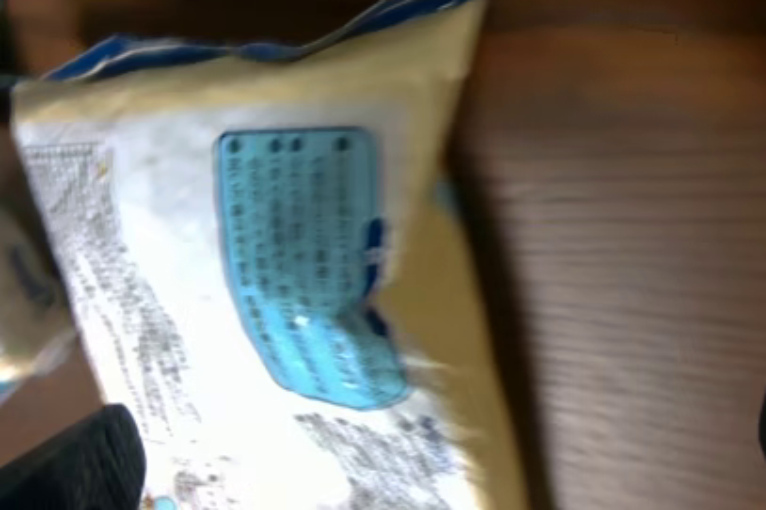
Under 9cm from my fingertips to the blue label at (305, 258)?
Yes.
